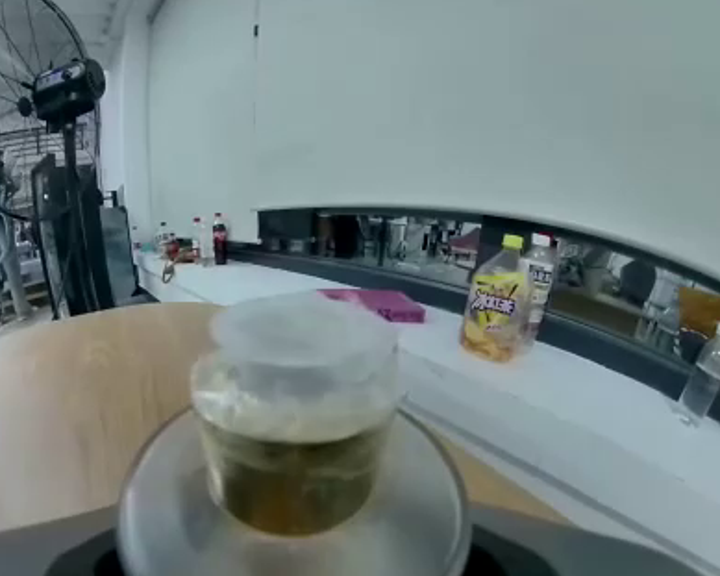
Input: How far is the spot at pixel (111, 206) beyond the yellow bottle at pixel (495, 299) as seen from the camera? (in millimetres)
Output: About 1454 millimeters.
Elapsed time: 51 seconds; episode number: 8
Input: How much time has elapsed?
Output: 51 seconds
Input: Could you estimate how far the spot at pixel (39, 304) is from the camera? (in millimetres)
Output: About 1612 millimeters.
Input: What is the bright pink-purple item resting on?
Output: A white ledge
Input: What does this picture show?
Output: A clear lidded container of liquid is in front of the camera by a wooden table, with bottles and a pink-purple item on a white ledge behind it.
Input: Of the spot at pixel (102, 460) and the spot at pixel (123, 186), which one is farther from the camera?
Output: The spot at pixel (123, 186).
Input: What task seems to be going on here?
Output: Handling a container of liquid
